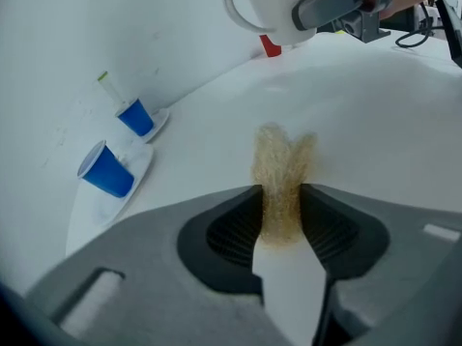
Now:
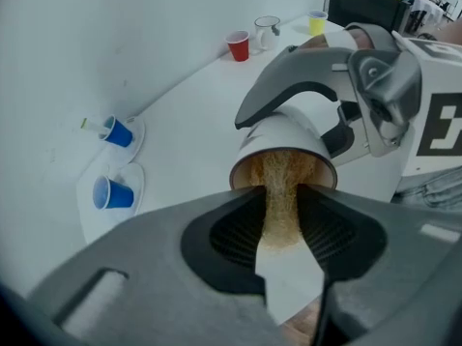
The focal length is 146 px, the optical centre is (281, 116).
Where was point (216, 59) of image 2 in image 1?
[251, 59]
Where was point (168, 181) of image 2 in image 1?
[184, 161]
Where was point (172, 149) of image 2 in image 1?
[197, 127]
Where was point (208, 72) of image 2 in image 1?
[242, 68]
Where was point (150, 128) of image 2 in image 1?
[175, 116]
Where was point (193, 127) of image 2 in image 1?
[227, 104]
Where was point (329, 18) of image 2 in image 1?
hidden
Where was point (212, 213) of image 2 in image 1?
on the gripper
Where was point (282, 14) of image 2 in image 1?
hidden
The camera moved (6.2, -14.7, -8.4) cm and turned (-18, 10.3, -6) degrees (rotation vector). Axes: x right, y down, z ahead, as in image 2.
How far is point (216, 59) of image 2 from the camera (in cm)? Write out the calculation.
In image 1: (251, 59)
Lens distortion: too large to triangulate
Depth ≈ 45.5 cm
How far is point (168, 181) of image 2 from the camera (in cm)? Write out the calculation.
In image 1: (184, 161)
Lens distortion: too large to triangulate
Depth ≈ 25.4 cm
